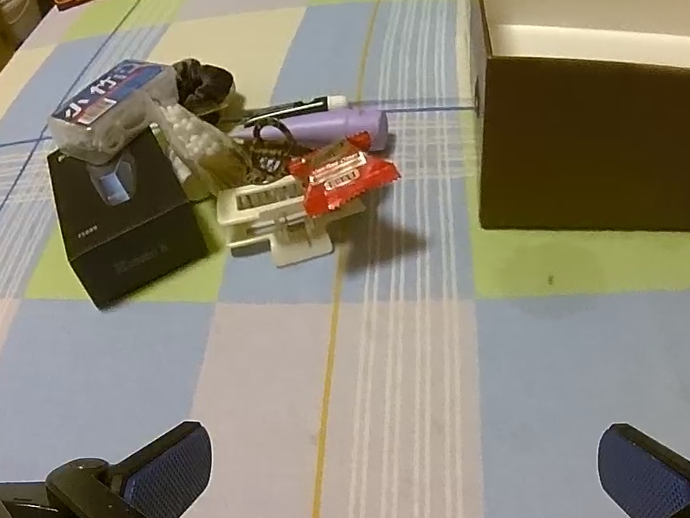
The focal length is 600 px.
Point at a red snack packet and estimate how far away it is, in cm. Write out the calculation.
Pixel: (338, 172)
Edges: (304, 188), (380, 157)
Apparent size = √((380 - 304)² + (188 - 157)²) = 82 px
Physical size ≈ 4.3 cm
Distance from the camera = focal length × physical size / apparent size = 600 × 4.3 / 82 = 31.5 cm
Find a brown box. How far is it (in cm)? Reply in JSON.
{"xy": [664, 75], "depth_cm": 25.3}
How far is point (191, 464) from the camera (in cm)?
11.1
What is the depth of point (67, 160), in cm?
35.4
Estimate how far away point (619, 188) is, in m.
0.317
